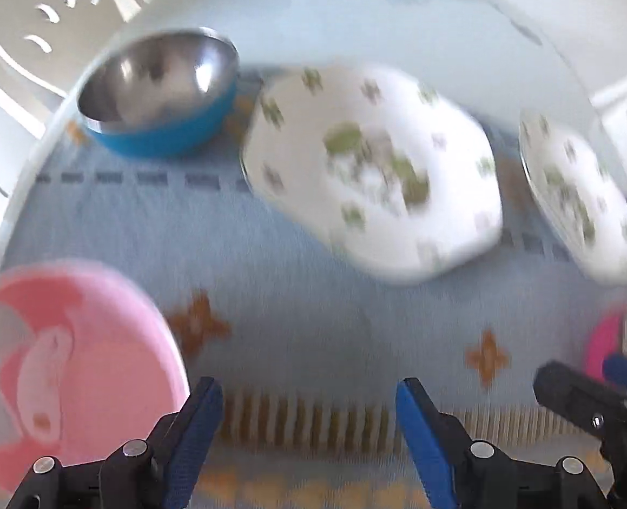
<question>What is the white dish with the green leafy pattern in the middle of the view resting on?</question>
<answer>A blue-grey patterned cloth or mat</answer>
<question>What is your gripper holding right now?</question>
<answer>Nothing</answer>
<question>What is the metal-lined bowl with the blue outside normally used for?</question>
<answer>Holding food</answer>
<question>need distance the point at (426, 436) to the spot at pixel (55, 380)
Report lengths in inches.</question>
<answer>Approx. 8.5 in</answer>
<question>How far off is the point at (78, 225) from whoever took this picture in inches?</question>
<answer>Approx. 8.6 in</answer>
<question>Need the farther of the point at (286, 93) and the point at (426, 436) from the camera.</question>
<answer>The point at (286, 93)</answer>
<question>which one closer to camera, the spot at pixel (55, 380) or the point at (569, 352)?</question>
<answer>The spot at pixel (55, 380)</answer>
